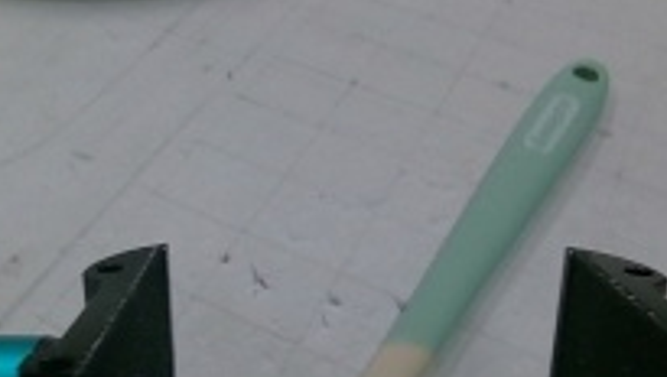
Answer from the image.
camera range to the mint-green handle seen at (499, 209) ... 6.5 inches.
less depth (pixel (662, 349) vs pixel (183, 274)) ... Pixel (662, 349).
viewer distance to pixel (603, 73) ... 7.8 inches.
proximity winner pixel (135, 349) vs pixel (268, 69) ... Pixel (135, 349).
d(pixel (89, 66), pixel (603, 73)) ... 5.4 inches.
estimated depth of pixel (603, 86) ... 7.7 inches.
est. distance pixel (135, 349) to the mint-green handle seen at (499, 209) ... 4.1 inches.
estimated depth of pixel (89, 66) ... 7.5 inches.
